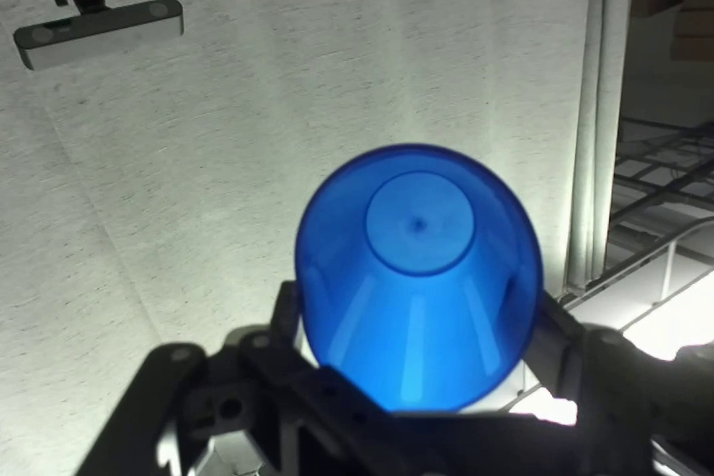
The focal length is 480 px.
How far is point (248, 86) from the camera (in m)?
1.033
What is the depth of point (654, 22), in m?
2.572
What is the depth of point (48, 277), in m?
0.997
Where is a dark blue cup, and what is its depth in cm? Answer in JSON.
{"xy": [418, 284], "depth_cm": 16.2}
